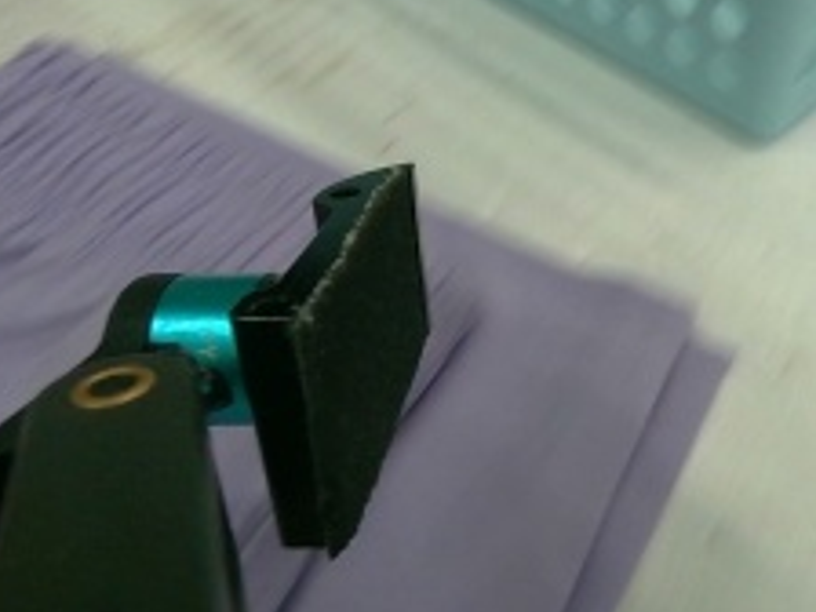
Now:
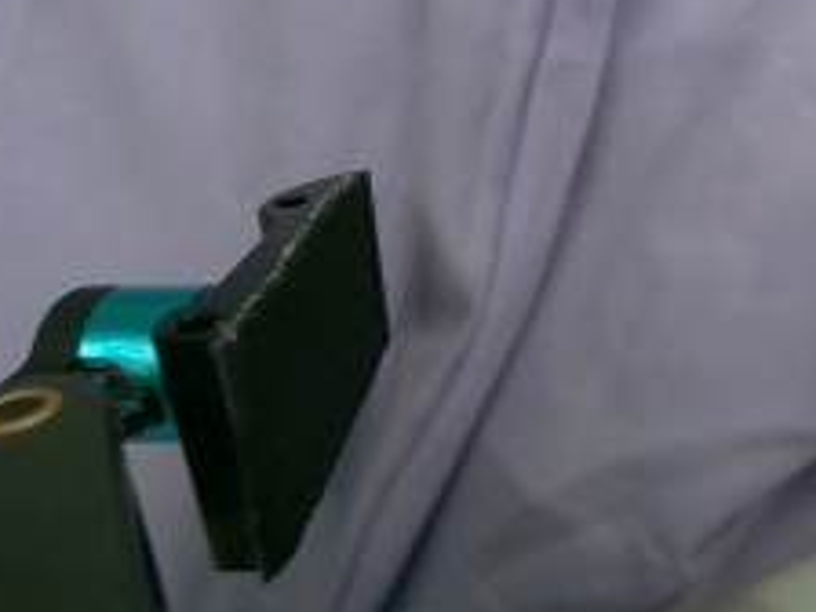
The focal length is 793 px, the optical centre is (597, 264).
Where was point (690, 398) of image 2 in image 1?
out of view
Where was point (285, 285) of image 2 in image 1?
on the gripper
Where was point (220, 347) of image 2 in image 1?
on the gripper
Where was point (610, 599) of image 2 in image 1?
out of view
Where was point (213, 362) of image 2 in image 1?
on the gripper
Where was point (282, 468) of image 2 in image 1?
on the gripper
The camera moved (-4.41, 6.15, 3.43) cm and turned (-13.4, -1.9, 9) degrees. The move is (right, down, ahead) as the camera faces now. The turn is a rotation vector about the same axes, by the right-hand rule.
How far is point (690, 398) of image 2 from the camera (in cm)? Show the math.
In image 1: out of view, so can't triangulate
Depth ≈ 8.5 cm
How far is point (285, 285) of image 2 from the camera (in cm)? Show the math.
In image 1: it moves with the camera, so can't triangulate
Depth ≈ 7.3 cm
